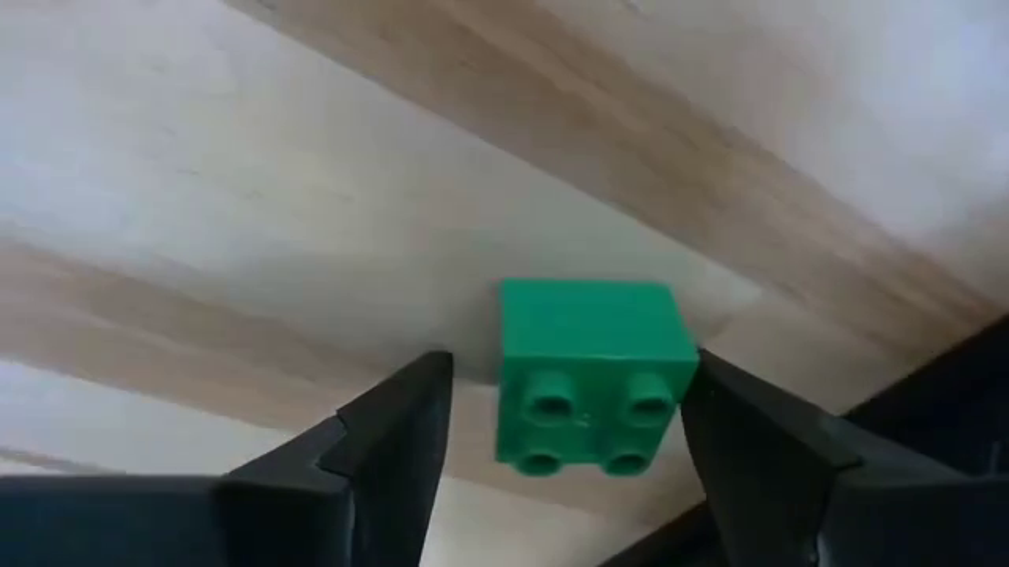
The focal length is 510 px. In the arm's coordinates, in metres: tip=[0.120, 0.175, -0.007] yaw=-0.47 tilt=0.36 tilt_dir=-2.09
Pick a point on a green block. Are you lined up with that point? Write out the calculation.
Green block: at (596, 375)
Where the gripper would land: (560, 373)
Gap right in the picture ≈ 0.003 m
Gap up in the picture ≈ 0.021 m
Picture right, in the arm's axes = (cos(yaw), sin(yaw)) = (cos(-0.47), sin(-0.47)) = (0.892, -0.453)
Picture up, in the arm's axes = (-sin(yaw), cos(yaw)) = (0.453, 0.892)
Move = gap right × picture right + gap up × picture up = 0.003 × (0.892, -0.453) + 0.021 × (0.453, 0.892) = (0.012, 0.017) m
Target = tip + move = (0.120, 0.175) + (0.012, 0.017) = (0.132, 0.192) m
Distance to move = √(0.012² + 0.017²) = 0.021 m
Lined up (within 0.02 m)? 0.021 ≥ 0.02, so no
